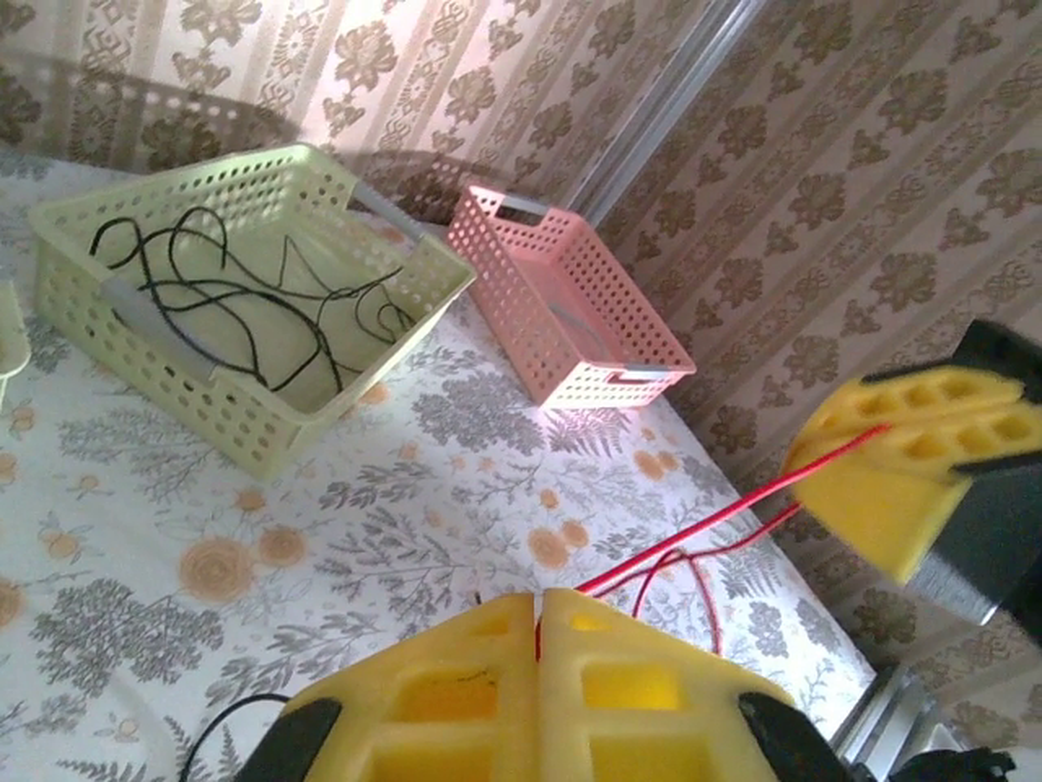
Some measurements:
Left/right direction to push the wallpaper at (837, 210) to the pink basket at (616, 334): left.
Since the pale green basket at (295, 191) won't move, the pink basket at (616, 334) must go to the left in the image to meet it.
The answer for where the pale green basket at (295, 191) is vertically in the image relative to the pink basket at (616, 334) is up.
